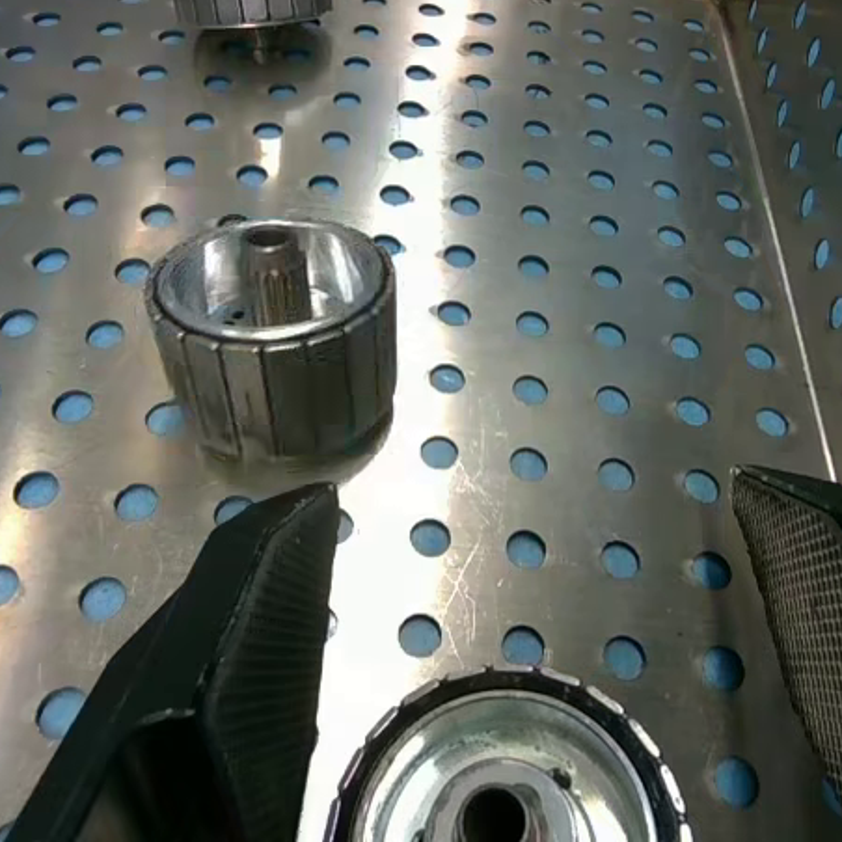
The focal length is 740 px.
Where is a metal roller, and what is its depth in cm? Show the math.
Location: (237, 362)
Edge pixels: (158, 342), (394, 336)
Size in the image = sqrt((394 - 158)^2 + (342 - 336)^2) = 236 px
Physical size: about 4.2 cm
Distance = focal length * physical size / size in the image = 740 * 4.2 / 236 = 13.2 cm
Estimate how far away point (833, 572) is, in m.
0.08
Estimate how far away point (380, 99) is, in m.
0.22
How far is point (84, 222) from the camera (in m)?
0.18
